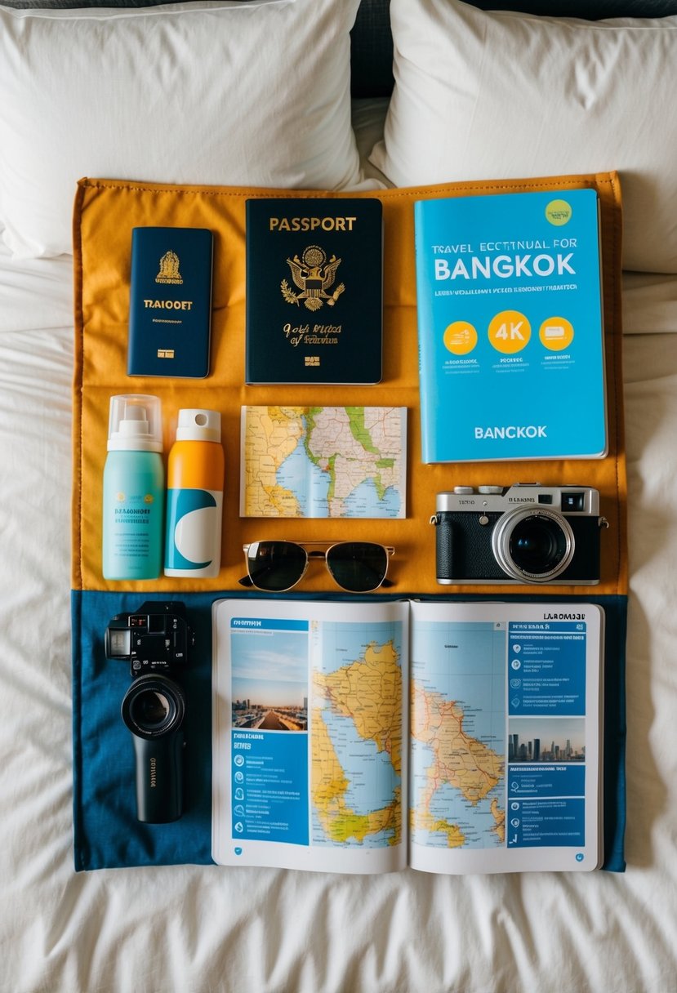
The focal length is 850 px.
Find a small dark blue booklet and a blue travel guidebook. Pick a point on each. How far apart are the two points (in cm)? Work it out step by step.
Small dark blue booklet: pixel (314, 290), depth: about 61.5 cm
Blue travel guidebook: pixel (511, 327), depth: about 60.3 cm
Offset across the image: about 14.3 cm
Depth offset = 61.5 - 60.3 = 1.2 cm
Straight-line distance = sqrt(offset across the image^2 + depth offset^2) = sqrt(14.3^2 + 1.2^2) = 14.4 cm
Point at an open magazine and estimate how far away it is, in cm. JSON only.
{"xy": [406, 736], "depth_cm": 60.6}
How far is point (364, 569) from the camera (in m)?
0.606
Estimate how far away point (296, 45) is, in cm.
58.3
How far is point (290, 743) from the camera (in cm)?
60.4
